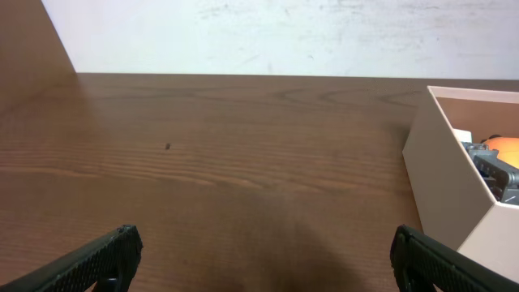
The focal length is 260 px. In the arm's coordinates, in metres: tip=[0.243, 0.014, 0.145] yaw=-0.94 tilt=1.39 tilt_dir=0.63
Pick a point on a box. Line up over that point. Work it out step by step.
Box: pixel (469, 221)
Going straight down, the gripper lands: below the image
Error right in the image ~ 0.151 m
Error up in the image ~ 0.064 m
Image right, in the arm's axes = (cos(yaw), sin(yaw)) = (cos(-0.94), sin(-0.94)) = (0.590, -0.808)
Image up, in the arm's axes = (-sin(yaw), cos(yaw)) = (0.808, 0.590)
Move = error right * image right + error up * image up = 0.151 * (0.590, -0.808) + 0.064 * (0.808, 0.590) = (0.141, -0.084) m
New position = tip + move = (0.243, 0.014) + (0.141, -0.084) = (0.384, -0.070) m
Length of the move = sqrt(0.141**2 + (-0.084)**2) = 0.164 m
Lined up already (within 0.02 m)? 0.164 >= 0.02, so no
